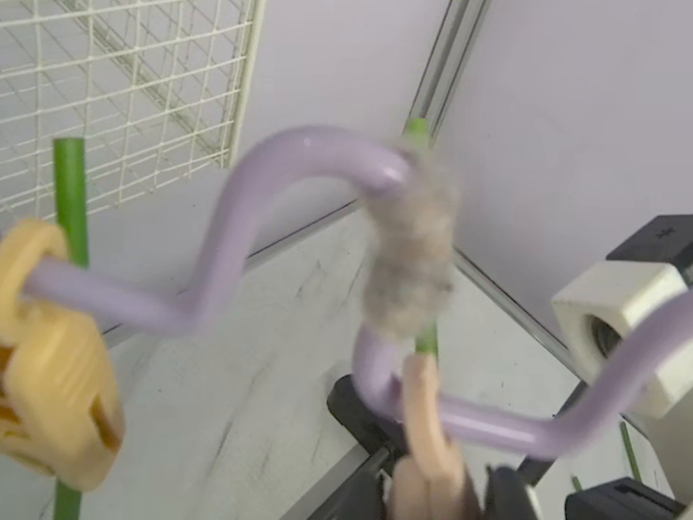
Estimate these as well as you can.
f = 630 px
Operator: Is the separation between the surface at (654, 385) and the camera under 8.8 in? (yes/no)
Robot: yes
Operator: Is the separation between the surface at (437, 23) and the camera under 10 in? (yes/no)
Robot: no
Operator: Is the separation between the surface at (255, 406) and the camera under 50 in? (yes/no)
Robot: yes
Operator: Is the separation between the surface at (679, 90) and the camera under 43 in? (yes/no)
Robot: yes
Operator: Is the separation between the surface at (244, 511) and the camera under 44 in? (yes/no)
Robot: yes
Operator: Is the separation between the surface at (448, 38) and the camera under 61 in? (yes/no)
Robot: yes
